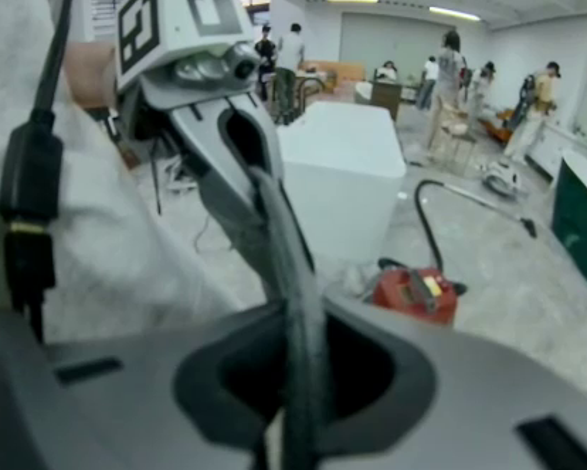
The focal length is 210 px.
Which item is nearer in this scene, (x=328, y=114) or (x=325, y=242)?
(x=325, y=242)

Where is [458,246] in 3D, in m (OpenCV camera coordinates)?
(1.108, 0.118, 1.224)

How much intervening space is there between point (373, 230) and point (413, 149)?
2.065 meters

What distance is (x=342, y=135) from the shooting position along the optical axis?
110.9cm

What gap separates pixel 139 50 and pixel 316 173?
848 millimetres

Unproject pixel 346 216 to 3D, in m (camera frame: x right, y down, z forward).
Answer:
(0.258, -0.086, 1.013)

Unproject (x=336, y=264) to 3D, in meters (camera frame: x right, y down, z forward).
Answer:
(0.240, 0.170, 1.191)

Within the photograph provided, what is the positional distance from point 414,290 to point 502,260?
3.846 feet

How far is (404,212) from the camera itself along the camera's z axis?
4.940 ft

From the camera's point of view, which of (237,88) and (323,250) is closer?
(237,88)

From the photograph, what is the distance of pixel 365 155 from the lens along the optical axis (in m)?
0.931

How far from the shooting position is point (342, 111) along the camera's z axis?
59.25 inches

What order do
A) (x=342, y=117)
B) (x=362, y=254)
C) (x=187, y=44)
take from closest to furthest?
(x=187, y=44) < (x=362, y=254) < (x=342, y=117)

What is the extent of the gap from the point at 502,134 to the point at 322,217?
415.1 cm

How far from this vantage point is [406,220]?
56.67 inches

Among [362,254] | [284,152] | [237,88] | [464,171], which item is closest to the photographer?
[237,88]

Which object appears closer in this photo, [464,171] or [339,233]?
[339,233]

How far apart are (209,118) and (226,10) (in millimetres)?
85

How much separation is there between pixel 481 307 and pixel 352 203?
923 mm

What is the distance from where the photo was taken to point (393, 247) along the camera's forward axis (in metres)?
1.283

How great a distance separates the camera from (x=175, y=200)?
1636mm

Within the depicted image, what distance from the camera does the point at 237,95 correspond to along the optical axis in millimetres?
151

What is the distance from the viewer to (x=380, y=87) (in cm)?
252.0
